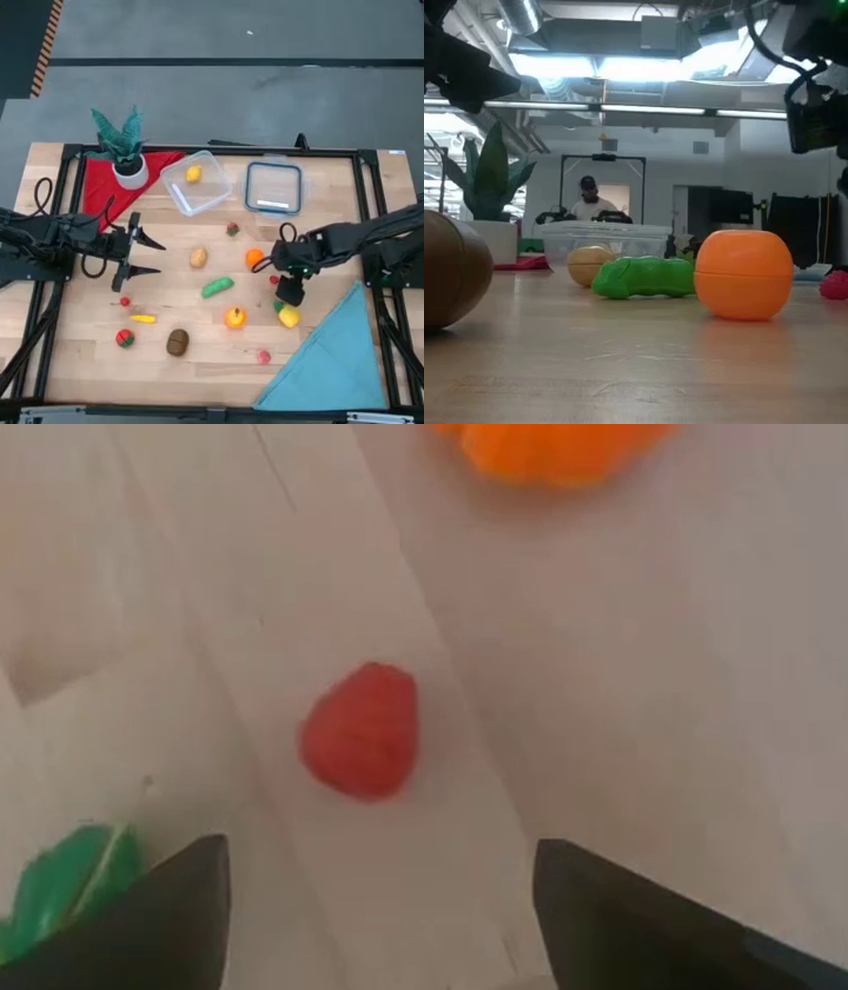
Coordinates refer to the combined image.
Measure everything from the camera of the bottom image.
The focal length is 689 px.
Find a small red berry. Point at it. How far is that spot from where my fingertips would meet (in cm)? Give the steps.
Where the fingertips would meet: pixel (396, 872), depth ~ 10.9 cm
Small red berry: pixel (360, 730), depth ~ 13.4 cm
Forward = object depth - fingertip depth = 13.4 - 10.9 = 2.5 cm
Right of the fingertips ~ -0.5 cm
Down from the fingertips ~ -2.4 cm
Straight-line distance = sqrt(forward**2 + right**2 + down**2) = sqrt(2.5**2 + (-0.5)**2 + (-2.4)**2) = 3.5 cm
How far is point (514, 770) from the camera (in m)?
0.14
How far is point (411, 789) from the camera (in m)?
0.15
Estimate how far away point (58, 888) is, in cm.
13.6
